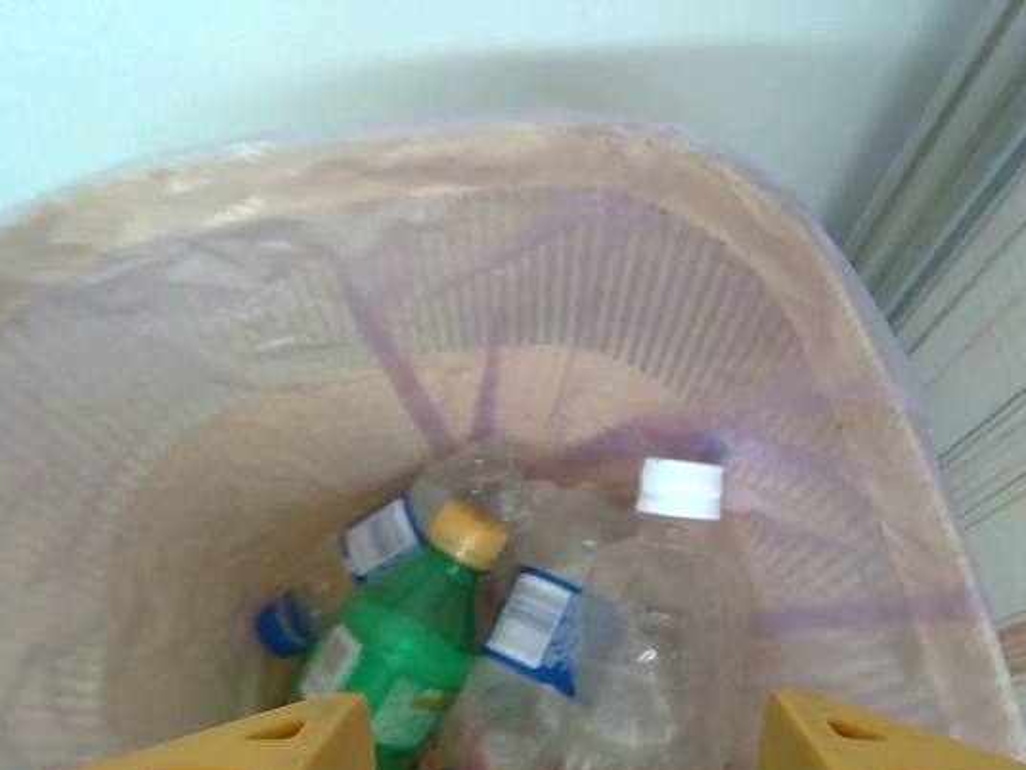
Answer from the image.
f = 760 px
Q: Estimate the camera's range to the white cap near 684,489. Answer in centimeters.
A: About 27.2 centimeters
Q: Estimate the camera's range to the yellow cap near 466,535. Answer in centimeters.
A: About 30.3 centimeters
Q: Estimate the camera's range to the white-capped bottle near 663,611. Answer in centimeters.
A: About 28.2 centimeters
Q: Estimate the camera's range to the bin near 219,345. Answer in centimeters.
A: About 25.4 centimeters
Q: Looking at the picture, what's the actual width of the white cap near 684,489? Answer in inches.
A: About 0.8 inches
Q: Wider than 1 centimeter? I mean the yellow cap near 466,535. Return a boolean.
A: True
